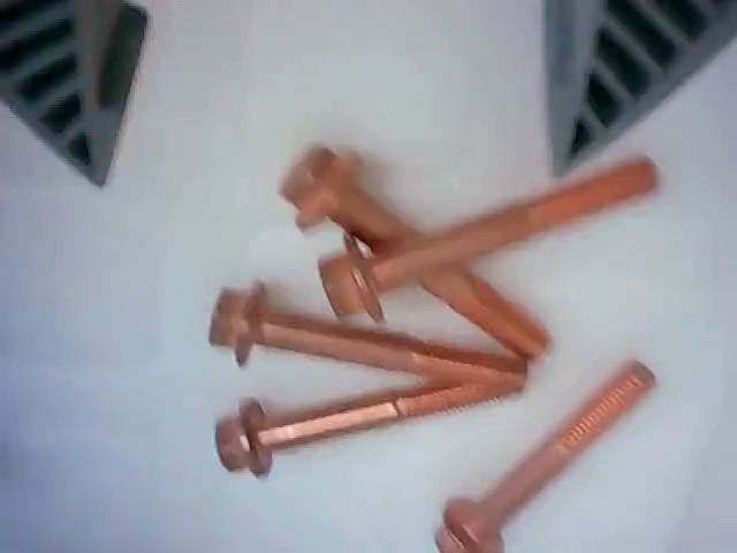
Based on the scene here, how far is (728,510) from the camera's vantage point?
18.2 cm

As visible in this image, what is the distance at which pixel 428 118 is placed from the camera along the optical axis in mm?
180

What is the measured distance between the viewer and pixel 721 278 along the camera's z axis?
18.4 cm

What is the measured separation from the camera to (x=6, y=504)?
0.182 meters

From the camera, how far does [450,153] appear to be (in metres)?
0.180

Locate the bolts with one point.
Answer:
(346,339)
